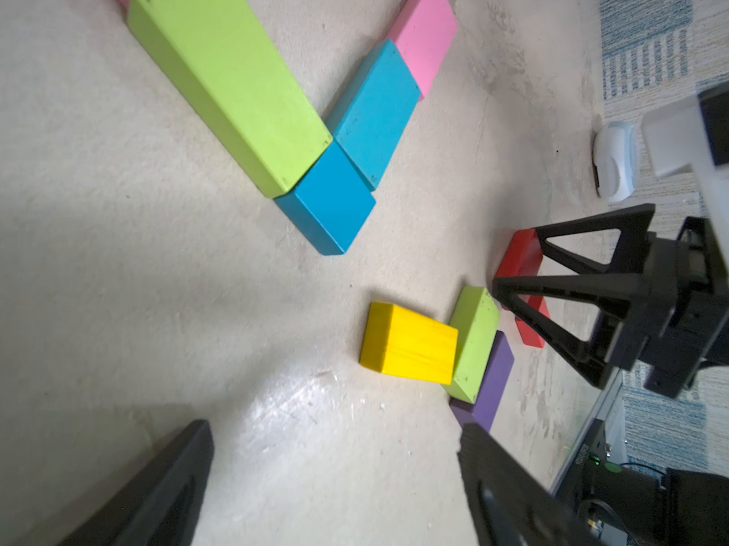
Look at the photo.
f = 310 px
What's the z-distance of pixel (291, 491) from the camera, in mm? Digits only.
115
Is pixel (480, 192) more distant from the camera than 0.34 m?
no
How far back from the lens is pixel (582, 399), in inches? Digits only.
16.2
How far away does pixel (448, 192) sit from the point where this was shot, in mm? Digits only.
189
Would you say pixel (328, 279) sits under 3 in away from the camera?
no
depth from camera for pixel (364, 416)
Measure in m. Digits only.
0.142
